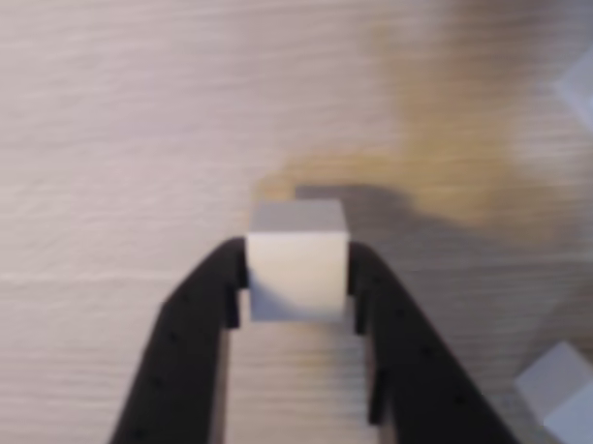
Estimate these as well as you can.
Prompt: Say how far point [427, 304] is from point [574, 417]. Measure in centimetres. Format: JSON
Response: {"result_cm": 6.1}

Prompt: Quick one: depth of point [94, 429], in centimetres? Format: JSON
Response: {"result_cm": 14.9}

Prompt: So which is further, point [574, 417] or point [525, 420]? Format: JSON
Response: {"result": "point [525, 420]"}

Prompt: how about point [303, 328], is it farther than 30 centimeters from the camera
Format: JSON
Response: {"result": false}

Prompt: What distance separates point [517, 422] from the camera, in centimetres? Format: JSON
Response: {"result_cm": 13.7}

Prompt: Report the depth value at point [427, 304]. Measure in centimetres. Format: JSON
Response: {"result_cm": 13.3}

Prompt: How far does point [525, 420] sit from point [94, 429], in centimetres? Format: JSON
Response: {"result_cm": 18.7}

